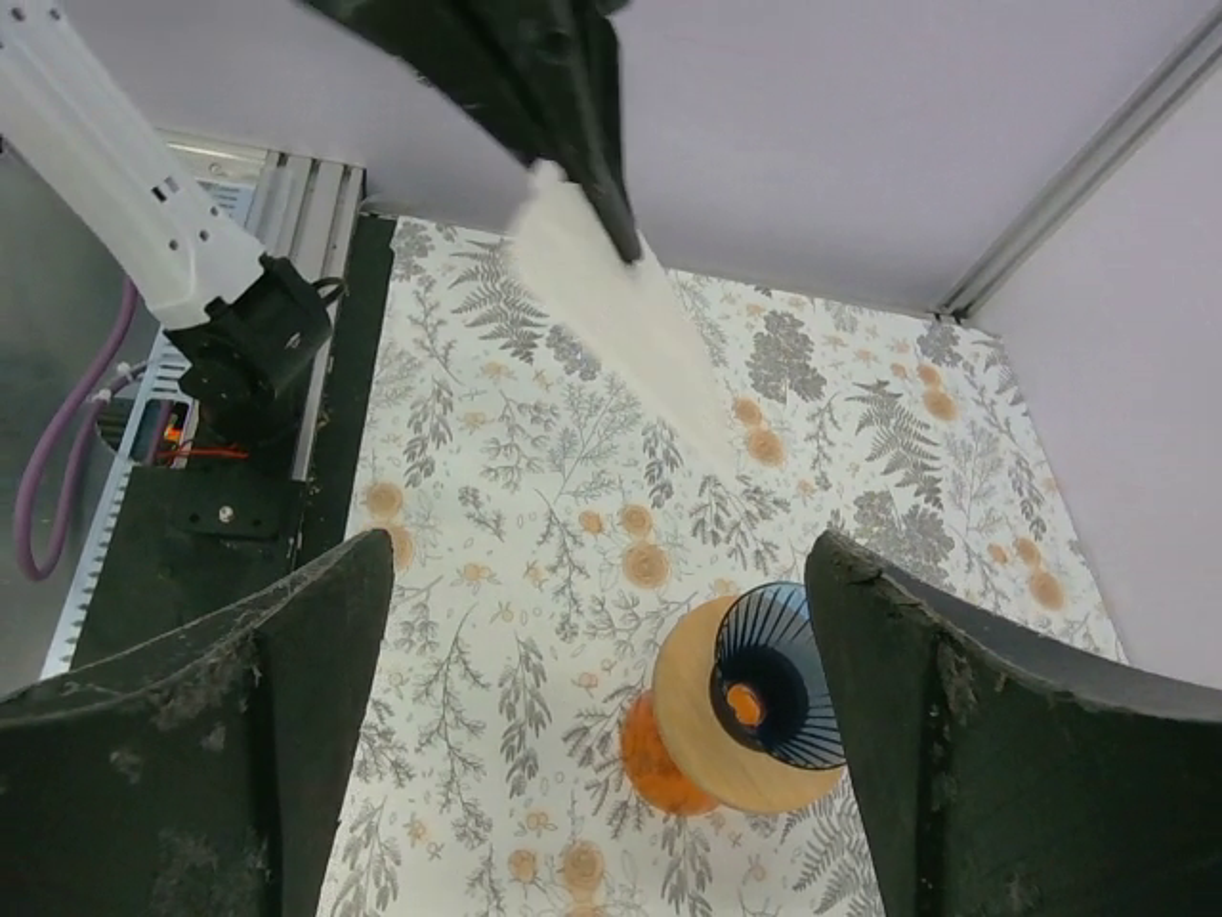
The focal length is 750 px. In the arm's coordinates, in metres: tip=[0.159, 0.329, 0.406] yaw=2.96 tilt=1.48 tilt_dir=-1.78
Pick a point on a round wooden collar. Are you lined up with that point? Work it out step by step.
Round wooden collar: pixel (749, 782)
Where the gripper would land if it went straight down: (420, 832)
Gap right in the image ≈ 0.154 m
Gap up in the image ≈ 0.009 m
Image right, in the arm's axes = (cos(yaw), sin(yaw)) = (cos(2.96), sin(2.96)) = (-0.984, 0.181)
Image up, in the arm's axes = (-sin(yaw), cos(yaw)) = (-0.181, -0.984)
Move = gap right × image right + gap up × image up = 0.154 × (-0.984, 0.181) + 0.009 × (-0.181, -0.984) = (-0.153, 0.019) m
Goal = tip + move = (0.159, 0.329) + (-0.153, 0.019) = (0.006, 0.348) m
Distance to move = √((-0.153)² + 0.019²) = 0.154 m
Lined up (within 0.02 m)? 0.154 ≥ 0.02, so no
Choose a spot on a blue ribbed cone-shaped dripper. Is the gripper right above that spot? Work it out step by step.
Blue ribbed cone-shaped dripper: pixel (766, 654)
Where the gripper would land if it went straight down: (420, 832)
Gap right in the image ≈ 0.173 m
Gap up in the image ≈ 0.080 m
Image right, in the arm's axes = (cos(yaw), sin(yaw)) = (cos(2.96), sin(2.96)) = (-0.984, 0.181)
Image up, in the arm's axes = (-sin(yaw), cos(yaw)) = (-0.181, -0.984)
Move = gap right × image right + gap up × image up = 0.173 × (-0.984, 0.181) + 0.080 × (-0.181, -0.984) = (-0.185, -0.047) m
Goal = tip + move = (0.159, 0.329) + (-0.185, -0.047) = (-0.026, 0.282) m
Distance to move = √((-0.185)² + (-0.047)²) = 0.191 m
Lined up (within 0.02 m)? 0.191 ≥ 0.02, so no
